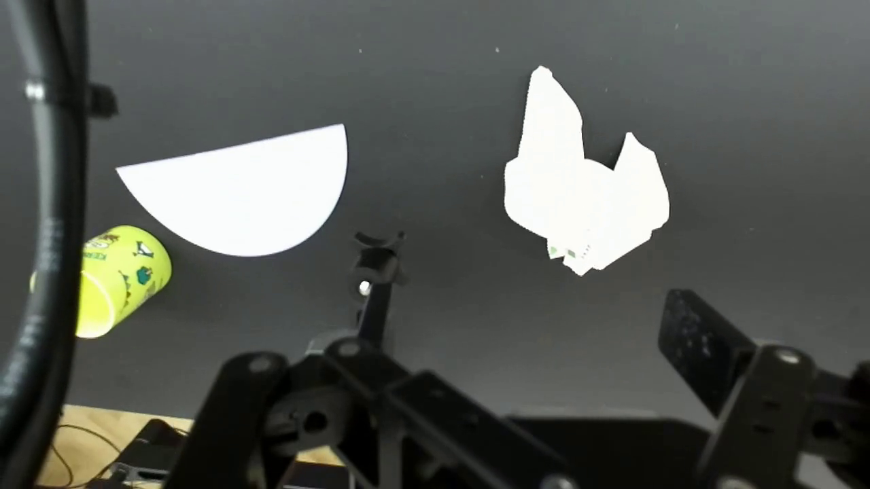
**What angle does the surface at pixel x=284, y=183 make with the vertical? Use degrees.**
90°.

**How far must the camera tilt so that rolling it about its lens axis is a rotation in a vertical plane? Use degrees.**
64°.

